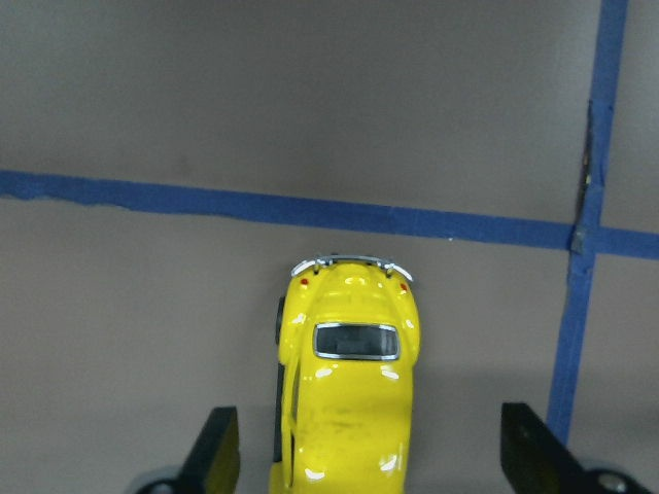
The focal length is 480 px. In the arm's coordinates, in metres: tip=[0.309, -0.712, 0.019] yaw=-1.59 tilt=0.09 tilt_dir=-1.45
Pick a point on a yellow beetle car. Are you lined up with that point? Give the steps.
Yellow beetle car: pixel (348, 331)
Spot straight below the gripper: (368, 422)
Offset right in the image ≈ -0.008 m
Offset up in the image ≈ 0.034 m
Image right, in the arm's axes = (cos(yaw), sin(yaw)) = (cos(-1.59), sin(-1.59)) = (-0.019, -1.000)
Image up, in the arm's axes = (-sin(yaw), cos(yaw)) = (1.000, -0.019)
Move = offset right * image right + offset up * image up = -0.008 * (-0.019, -1.000) + 0.034 * (1.000, -0.019) = (0.034, 0.007) m
Target = tip + move = (0.309, -0.712) + (0.034, 0.007) = (0.343, -0.705) m
Length of the move = sqrt(0.034^2 + 0.007^2) = 0.035 m
Lined up (within 0.02 m)? 0.035 >= 0.02, so no
